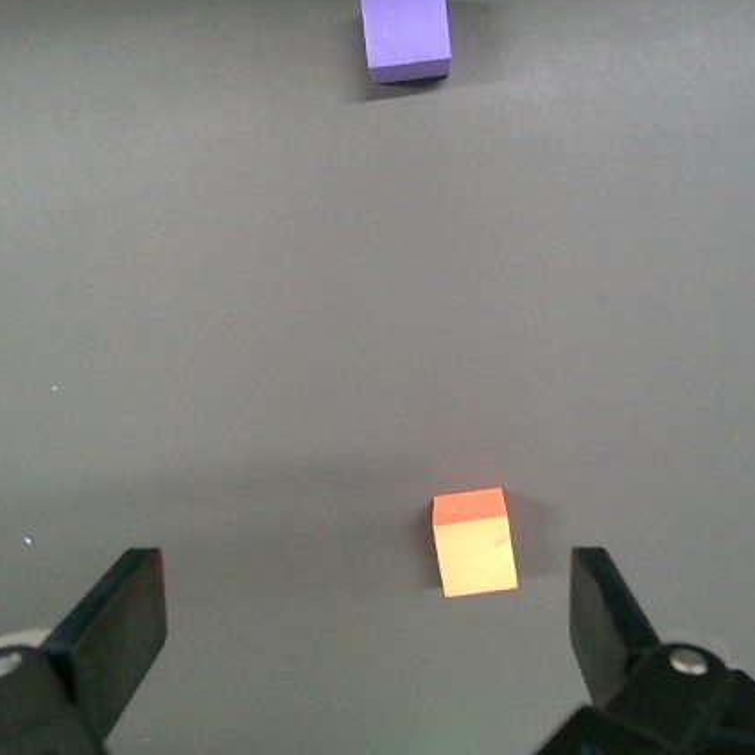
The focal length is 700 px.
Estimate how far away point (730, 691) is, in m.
0.100
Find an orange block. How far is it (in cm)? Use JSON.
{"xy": [472, 522], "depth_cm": 57.6}
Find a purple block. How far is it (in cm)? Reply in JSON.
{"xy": [404, 9], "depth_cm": 51.4}
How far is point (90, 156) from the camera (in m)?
0.590
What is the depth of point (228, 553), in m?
0.643
